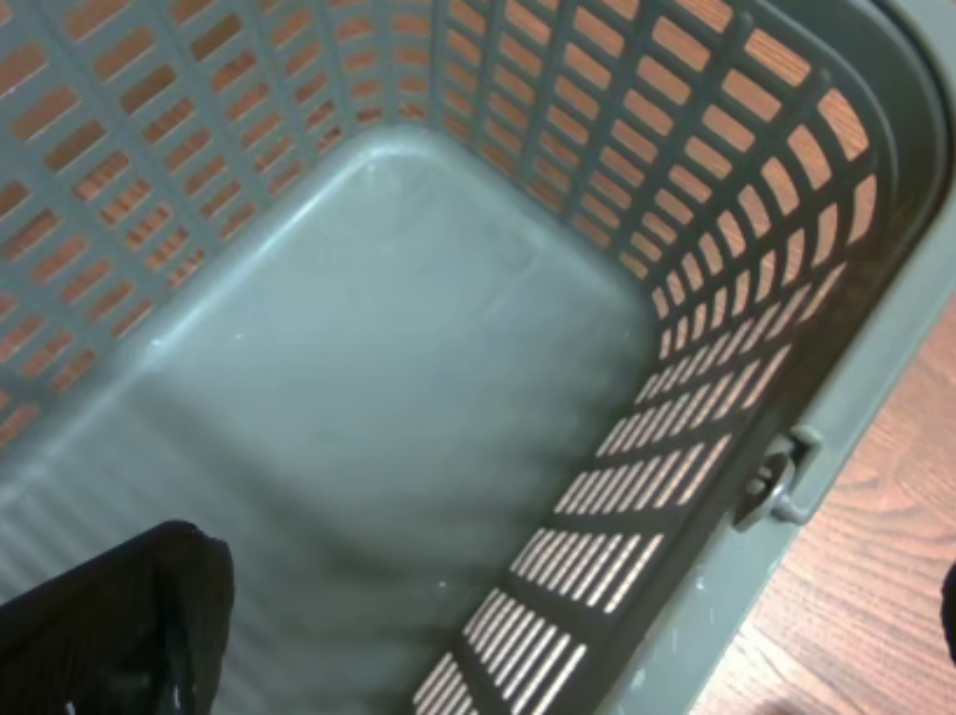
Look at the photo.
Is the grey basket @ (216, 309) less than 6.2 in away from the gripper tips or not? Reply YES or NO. NO
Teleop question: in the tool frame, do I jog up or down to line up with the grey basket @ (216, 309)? down
